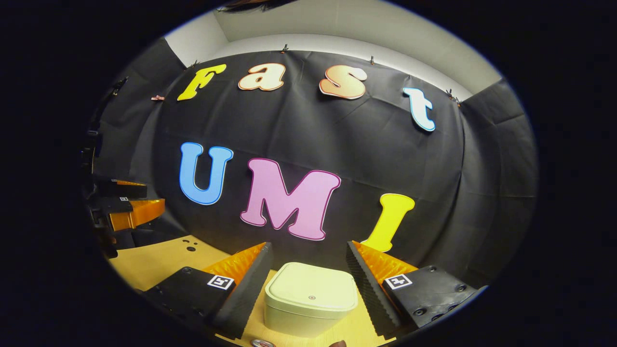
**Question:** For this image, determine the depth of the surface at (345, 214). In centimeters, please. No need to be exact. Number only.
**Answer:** 53

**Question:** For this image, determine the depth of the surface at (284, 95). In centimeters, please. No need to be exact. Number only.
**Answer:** 54

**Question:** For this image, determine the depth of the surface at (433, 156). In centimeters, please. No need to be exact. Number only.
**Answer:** 50

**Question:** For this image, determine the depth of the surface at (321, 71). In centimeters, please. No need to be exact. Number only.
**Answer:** 54

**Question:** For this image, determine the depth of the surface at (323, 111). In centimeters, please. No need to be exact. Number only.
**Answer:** 54

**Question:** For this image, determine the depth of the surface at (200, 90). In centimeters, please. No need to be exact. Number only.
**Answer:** 50

